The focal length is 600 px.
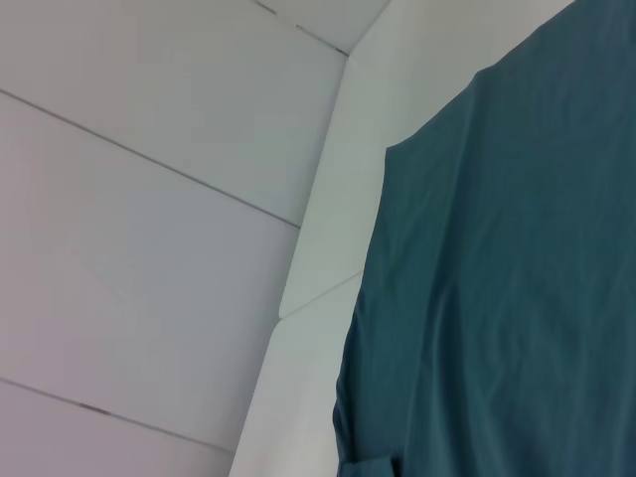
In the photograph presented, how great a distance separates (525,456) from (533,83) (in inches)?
12.69

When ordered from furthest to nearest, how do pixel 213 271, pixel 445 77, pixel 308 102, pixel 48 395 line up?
1. pixel 308 102
2. pixel 213 271
3. pixel 48 395
4. pixel 445 77

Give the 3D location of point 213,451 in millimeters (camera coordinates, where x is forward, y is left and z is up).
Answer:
(937, 171, -326)

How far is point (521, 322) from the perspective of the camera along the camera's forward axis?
418 millimetres

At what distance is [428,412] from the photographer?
18.41 inches

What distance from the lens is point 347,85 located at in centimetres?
114.0

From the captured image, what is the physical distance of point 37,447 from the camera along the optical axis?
2.767 feet

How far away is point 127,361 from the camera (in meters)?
0.916

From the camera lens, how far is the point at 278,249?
105.3 cm

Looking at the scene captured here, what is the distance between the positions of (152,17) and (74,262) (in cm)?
45.5

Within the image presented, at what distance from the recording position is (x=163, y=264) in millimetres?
969

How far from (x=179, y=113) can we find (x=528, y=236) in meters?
0.743

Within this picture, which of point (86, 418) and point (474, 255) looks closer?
point (474, 255)

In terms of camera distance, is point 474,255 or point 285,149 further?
point 285,149

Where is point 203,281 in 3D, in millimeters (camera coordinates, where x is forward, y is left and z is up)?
(988, 198, -67)

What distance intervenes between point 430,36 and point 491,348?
537 mm

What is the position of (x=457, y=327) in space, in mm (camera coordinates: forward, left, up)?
(482, -107, -69)

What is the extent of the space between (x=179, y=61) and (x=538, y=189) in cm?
78.1

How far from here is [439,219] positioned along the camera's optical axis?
0.585 meters

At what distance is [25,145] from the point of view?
924mm

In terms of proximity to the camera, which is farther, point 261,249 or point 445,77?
point 261,249

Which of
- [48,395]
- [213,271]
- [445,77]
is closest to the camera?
[445,77]

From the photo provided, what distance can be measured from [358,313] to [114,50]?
66.1cm
